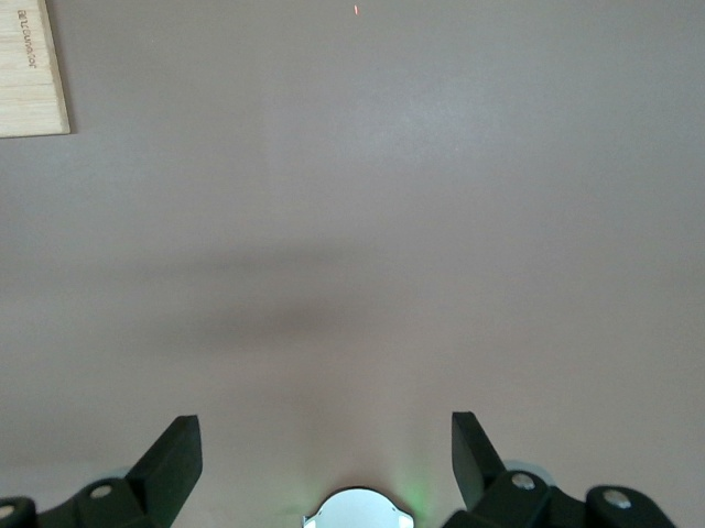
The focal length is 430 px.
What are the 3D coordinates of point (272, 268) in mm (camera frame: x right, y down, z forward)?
(-124, 5, 641)

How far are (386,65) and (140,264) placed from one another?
460mm

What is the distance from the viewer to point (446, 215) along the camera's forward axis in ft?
2.04

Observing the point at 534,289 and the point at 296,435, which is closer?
the point at 534,289

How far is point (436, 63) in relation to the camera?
0.58 metres

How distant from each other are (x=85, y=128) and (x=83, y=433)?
49.3 cm

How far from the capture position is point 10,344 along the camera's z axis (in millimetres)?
669

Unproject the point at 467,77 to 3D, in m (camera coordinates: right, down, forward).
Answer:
(0.154, -0.258, 0.581)

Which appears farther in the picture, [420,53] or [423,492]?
[423,492]

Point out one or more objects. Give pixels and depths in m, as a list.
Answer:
- bare brown table (364, 220): 0.624 m

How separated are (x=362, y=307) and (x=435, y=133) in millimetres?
275

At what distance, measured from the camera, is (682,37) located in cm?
56.9

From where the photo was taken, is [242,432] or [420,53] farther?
[242,432]

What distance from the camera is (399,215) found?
622 millimetres

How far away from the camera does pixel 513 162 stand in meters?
0.60

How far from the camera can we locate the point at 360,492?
0.71m

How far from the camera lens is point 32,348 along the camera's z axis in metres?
0.67

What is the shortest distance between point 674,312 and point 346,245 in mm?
517
